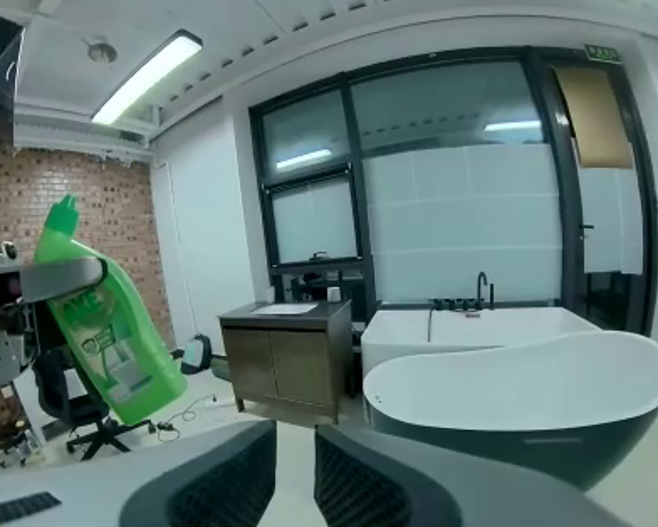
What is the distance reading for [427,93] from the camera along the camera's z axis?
187.5cm

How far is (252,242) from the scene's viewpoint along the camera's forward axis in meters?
2.177

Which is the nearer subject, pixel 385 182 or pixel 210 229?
pixel 385 182

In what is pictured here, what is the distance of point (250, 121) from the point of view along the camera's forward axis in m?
2.316

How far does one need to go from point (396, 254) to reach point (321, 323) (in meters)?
1.062

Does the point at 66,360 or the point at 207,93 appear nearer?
the point at 66,360

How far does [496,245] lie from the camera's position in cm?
179.7

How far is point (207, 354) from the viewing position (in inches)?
92.01

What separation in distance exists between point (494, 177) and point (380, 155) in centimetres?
89.1

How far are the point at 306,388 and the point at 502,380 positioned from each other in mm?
1029

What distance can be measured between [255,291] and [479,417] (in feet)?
6.115

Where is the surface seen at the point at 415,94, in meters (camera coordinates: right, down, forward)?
(0.719, -1.381, 1.907)

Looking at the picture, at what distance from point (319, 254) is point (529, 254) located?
1687mm

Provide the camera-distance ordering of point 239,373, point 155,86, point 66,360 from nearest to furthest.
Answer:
1. point 66,360
2. point 239,373
3. point 155,86

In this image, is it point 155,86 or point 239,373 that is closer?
point 239,373

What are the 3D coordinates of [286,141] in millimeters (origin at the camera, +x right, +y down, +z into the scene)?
(-383, -1167, 2326)

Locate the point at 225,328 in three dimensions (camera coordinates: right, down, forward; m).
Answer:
(-0.658, 0.405, 1.492)

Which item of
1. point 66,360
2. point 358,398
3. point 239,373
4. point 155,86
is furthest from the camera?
point 155,86

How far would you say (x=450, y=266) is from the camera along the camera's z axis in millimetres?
1922

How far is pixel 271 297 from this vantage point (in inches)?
70.57

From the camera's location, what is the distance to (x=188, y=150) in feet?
7.515

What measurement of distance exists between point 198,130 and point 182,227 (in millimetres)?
1006

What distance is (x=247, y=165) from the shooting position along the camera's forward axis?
2.219m
